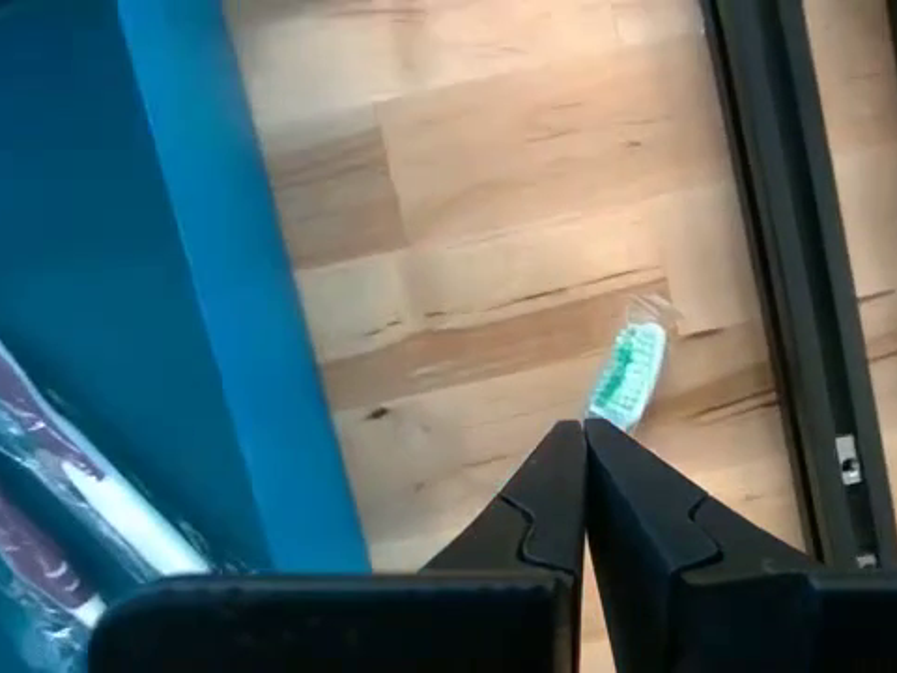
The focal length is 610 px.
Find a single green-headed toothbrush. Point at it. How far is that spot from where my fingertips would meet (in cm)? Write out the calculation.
Where the fingertips would meet: at (592, 439), depth ≈ 10.9 cm
Single green-headed toothbrush: at (628, 371), depth ≈ 16.9 cm
Ahead = object depth - fingertip depth = 16.9 - 10.9 = 6.0 cm
Right of the fingertips ≈ 1.6 cm
Down from the fingertips ≈ -0.9 cm
Straight-line distance = √(ahead² + right² + down²) = √(6.0² + 1.6² + (-0.9)²) = 6.3 cm
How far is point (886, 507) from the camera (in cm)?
16.9
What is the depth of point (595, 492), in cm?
8.6
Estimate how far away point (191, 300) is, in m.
0.174
